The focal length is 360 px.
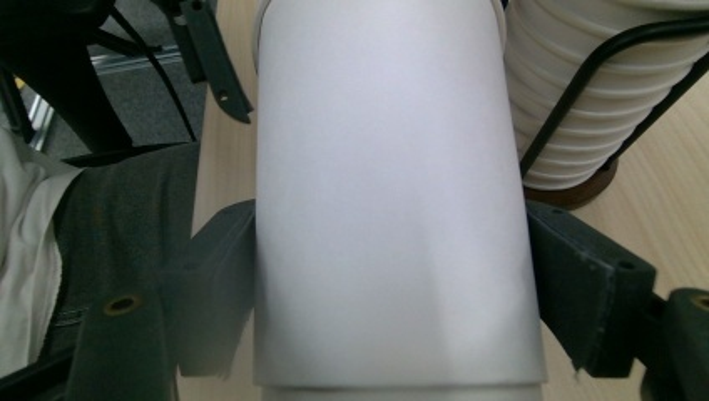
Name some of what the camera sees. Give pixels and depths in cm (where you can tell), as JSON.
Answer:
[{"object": "cup", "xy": [393, 201], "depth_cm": 7.1}, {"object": "black cable", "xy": [572, 89]}]

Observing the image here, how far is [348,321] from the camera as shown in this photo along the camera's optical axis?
6.6cm

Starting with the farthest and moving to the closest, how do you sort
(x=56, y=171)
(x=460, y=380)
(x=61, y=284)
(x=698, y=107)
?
1. (x=56, y=171)
2. (x=61, y=284)
3. (x=698, y=107)
4. (x=460, y=380)

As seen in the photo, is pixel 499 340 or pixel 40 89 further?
pixel 40 89

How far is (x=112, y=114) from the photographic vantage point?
1.561ft

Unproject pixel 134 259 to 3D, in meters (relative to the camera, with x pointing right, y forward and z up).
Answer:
(-0.187, 0.308, -0.051)

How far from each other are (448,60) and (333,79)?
26mm

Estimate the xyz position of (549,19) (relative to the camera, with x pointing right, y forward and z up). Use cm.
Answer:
(8.3, 15.3, 7.7)

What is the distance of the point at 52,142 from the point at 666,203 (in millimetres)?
1431

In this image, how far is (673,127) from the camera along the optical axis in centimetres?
26.2

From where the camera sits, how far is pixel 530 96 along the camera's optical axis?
0.18 m

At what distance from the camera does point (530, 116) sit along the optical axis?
18.8cm

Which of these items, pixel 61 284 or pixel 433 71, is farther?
pixel 61 284

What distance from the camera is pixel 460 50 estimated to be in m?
0.08

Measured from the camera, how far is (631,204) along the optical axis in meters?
0.24

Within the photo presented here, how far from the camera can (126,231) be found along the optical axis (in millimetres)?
320

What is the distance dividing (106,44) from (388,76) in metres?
1.66

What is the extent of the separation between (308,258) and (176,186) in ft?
1.04
